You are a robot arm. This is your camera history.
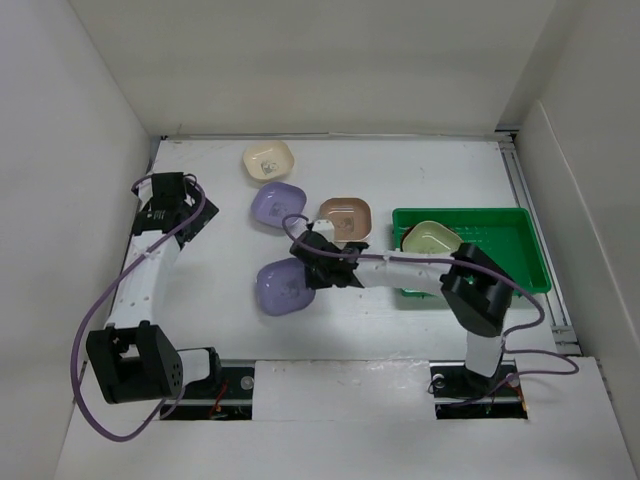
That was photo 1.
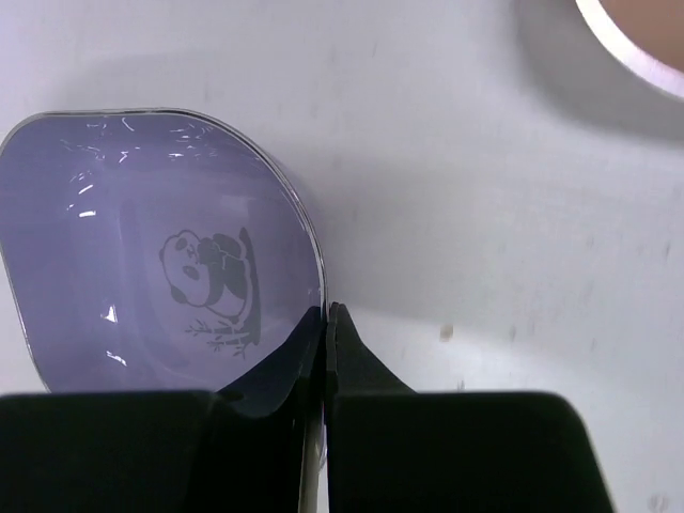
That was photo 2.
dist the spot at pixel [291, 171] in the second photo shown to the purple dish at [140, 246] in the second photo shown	76 millimeters.
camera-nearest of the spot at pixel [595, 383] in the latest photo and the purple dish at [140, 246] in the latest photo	The spot at pixel [595, 383] in the latest photo.
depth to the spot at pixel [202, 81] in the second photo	159 millimeters.
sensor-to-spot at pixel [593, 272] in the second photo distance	146 millimeters.
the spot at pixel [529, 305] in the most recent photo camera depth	155 millimeters.
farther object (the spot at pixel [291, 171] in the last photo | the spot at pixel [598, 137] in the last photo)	The spot at pixel [291, 171] in the last photo.
